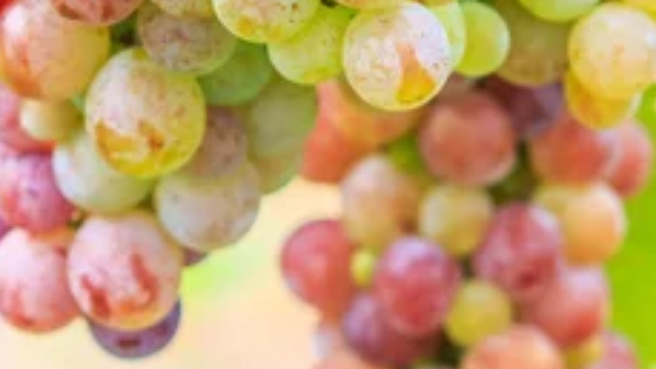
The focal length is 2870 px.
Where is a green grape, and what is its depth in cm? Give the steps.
Pixel: (144, 115)
Opposite edges: (107, 64), (179, 167)
Apparent span = sqrt((179 - 107)**2 + (167 - 64)**2) = 126 px
Actual span ~ 1.9 cm
Distance from the camera = focal length * actual span / apparent span = 2870 * 1.9 / 126 = 43.3 cm
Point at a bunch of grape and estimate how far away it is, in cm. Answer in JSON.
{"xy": [479, 356], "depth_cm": 51.3}
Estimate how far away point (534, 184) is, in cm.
51.6
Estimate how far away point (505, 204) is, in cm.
51.7
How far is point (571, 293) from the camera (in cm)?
51.6
